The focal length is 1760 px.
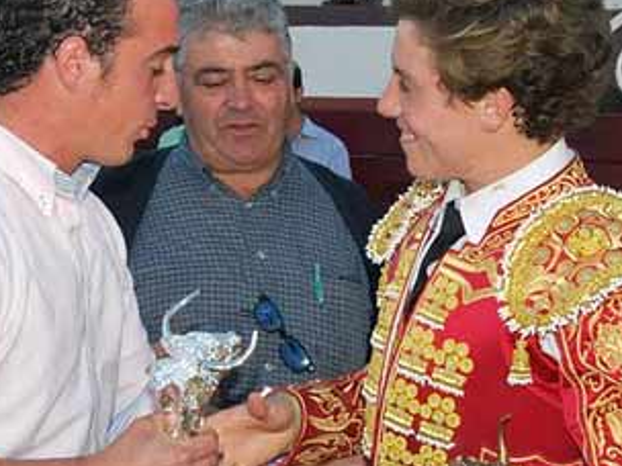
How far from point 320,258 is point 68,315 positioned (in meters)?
1.03

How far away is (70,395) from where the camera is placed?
7.20 ft

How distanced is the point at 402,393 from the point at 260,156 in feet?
3.37

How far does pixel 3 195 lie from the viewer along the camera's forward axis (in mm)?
2163

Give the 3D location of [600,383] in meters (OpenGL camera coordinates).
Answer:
(0.33, -0.17, -1.98)

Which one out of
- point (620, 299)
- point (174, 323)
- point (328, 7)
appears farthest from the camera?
point (328, 7)

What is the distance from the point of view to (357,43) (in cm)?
878

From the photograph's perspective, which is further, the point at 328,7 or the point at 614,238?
the point at 328,7

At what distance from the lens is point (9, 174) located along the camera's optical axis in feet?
7.19

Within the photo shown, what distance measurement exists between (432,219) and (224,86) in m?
0.92

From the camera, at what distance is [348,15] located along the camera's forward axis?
29.0 feet

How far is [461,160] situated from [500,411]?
323 mm

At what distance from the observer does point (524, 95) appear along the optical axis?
2140mm

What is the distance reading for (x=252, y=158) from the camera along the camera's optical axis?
10.5ft

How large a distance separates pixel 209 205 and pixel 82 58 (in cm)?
103

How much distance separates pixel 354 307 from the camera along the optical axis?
316cm

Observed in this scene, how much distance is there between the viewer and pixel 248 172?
321 centimetres

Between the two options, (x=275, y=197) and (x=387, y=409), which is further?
(x=275, y=197)

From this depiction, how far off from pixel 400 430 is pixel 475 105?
43 centimetres

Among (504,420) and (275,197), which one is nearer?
(504,420)

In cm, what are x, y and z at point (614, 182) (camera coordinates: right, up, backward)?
(124, 20, -717)

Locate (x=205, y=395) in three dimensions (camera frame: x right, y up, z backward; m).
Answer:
(-0.13, -0.19, -2.09)

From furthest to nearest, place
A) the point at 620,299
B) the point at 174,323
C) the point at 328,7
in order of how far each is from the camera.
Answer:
the point at 328,7
the point at 174,323
the point at 620,299
